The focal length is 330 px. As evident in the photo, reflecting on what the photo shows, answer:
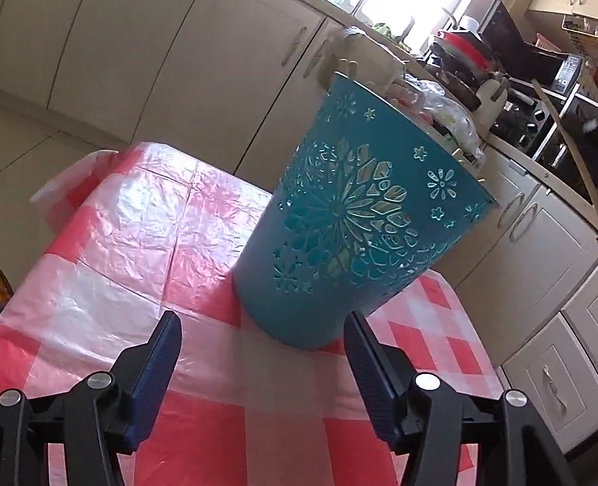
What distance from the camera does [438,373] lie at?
296mm

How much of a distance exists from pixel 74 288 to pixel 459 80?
1.249 m

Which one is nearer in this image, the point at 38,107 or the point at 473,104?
the point at 38,107

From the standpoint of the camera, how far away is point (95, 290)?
0.154 meters

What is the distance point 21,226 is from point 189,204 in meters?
0.636

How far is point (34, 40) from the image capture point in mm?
657

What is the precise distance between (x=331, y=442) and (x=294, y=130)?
960mm

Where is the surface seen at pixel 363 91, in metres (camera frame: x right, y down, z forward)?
(0.033, -0.074, 0.147)

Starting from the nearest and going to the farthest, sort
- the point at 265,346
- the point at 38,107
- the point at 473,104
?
the point at 265,346 < the point at 38,107 < the point at 473,104

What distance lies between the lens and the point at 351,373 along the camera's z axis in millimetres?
230

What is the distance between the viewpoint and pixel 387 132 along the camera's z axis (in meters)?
0.143

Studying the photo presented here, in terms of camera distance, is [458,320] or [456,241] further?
[458,320]

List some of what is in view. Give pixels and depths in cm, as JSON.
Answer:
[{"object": "teal cut-out utensil holder", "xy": [358, 218], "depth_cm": 16.2}, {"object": "red-and-white checked tablecloth", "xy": [168, 229], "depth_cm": 23.0}]

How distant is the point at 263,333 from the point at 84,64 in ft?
3.518

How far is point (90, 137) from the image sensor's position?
0.924 m

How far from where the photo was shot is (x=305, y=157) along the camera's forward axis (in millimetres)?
181

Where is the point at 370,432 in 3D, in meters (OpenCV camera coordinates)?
(0.052, 0.130, 0.194)

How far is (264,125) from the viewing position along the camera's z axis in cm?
98.6
